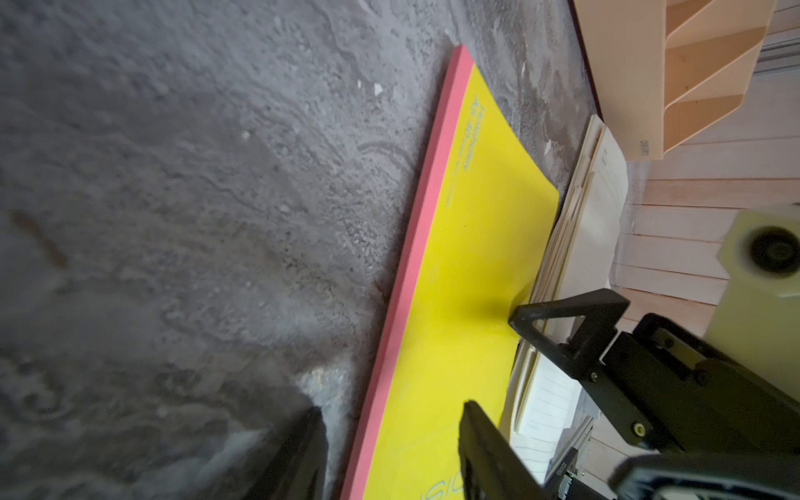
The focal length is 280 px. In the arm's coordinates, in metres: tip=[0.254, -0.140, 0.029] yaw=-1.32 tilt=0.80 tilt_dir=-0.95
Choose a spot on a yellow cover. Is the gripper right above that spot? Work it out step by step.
Yellow cover: pixel (467, 242)
Spot straight below the gripper: (363, 390)
Error right in the picture ~ 0.063 m
Error up in the picture ~ 0.047 m
Picture right, in the arm's axes = (cos(yaw), sin(yaw)) = (cos(-1.32), sin(-1.32)) = (0.248, -0.969)
Picture up, in the arm's axes = (-sin(yaw), cos(yaw)) = (0.969, 0.248)
Move = error right * picture right + error up * picture up = 0.063 * (0.248, -0.969) + 0.047 * (0.969, 0.248) = (0.061, -0.049) m
Target = tip + move = (0.254, -0.140) + (0.061, -0.049) = (0.315, -0.189) m
Length of the move = sqrt(0.061**2 + (-0.049)**2) = 0.078 m
Lined up (within 0.02 m)? 0.078 >= 0.02, so no
